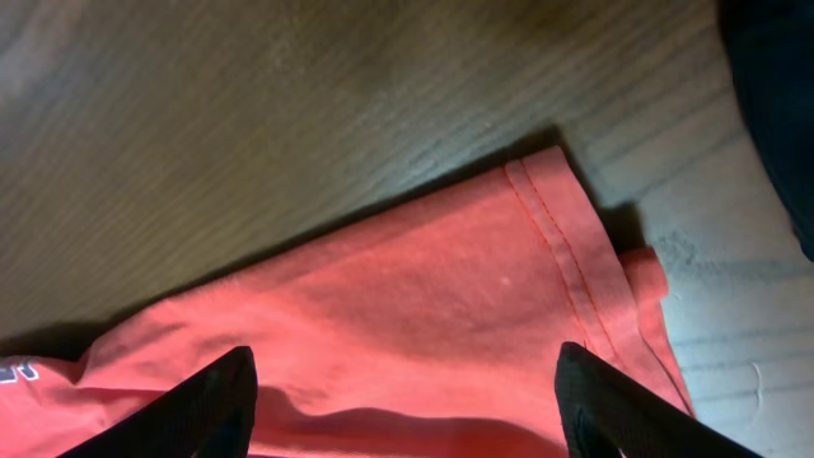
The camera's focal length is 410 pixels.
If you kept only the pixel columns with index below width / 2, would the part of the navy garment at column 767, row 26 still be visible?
No
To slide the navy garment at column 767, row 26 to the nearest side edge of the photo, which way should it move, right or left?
Right
